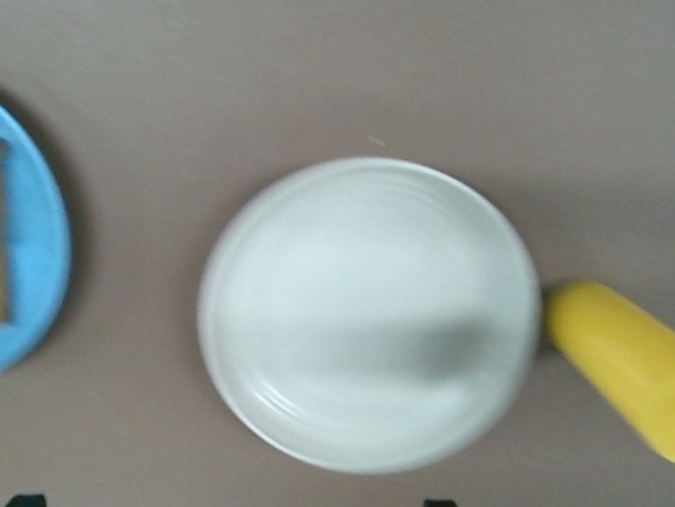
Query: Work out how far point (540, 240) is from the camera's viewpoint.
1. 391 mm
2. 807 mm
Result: 1
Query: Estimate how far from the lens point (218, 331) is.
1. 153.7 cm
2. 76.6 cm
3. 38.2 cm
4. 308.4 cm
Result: 3
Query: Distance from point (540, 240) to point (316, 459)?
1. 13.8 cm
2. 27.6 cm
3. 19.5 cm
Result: 3
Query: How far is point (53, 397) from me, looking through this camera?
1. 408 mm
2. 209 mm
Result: 1
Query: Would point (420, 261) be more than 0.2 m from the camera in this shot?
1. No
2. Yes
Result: 2
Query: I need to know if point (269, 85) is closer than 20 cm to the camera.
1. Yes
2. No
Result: 2
